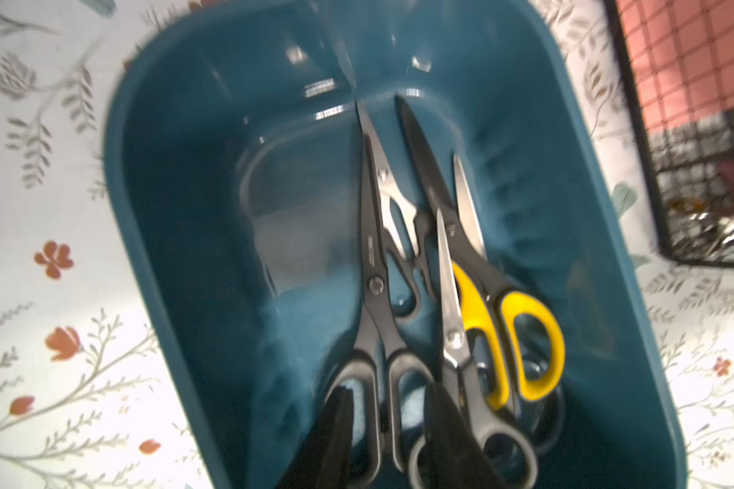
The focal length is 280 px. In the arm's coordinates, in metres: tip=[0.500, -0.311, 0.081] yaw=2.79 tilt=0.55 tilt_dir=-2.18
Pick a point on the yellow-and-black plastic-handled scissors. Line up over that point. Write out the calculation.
Yellow-and-black plastic-handled scissors: pixel (495, 301)
Spot straight below the gripper: (373, 362)
Error right in the image ≈ 0.062 m
Error up in the image ≈ 0.026 m
Image right, in the arm's axes = (cos(yaw), sin(yaw)) = (cos(2.79), sin(2.79)) = (-0.939, 0.344)
Image up, in the arm's axes = (-sin(yaw), cos(yaw)) = (-0.344, -0.939)
Move = error right * image right + error up * image up = 0.062 * (-0.939, 0.344) + 0.026 * (-0.344, -0.939) = (-0.067, -0.003) m
Goal = tip + move = (0.500, -0.311) + (-0.067, -0.003) = (0.433, -0.314) m
Distance to move = sqrt((-0.067)^2 + (-0.003)^2) = 0.067 m
Already lined up (within 0.02 m)? 0.067 >= 0.02, so no
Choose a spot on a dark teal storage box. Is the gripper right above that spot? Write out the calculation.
Dark teal storage box: pixel (234, 135)
Spot straight below the gripper: (373, 362)
Error right in the image ≈ -0.068 m
Error up in the image ≈ 0.104 m
Image right, in the arm's axes = (cos(yaw), sin(yaw)) = (cos(2.79), sin(2.79)) = (-0.939, 0.344)
Image up, in the arm's axes = (-sin(yaw), cos(yaw)) = (-0.344, -0.939)
Move = error right * image right + error up * image up = -0.068 * (-0.939, 0.344) + 0.104 * (-0.344, -0.939) = (0.028, -0.121) m
Goal = tip + move = (0.500, -0.311) + (0.028, -0.121) = (0.528, -0.432) m
Distance to move = sqrt(0.028^2 + (-0.121)^2) = 0.124 m
Lined up (within 0.02 m)? 0.124 >= 0.02, so no
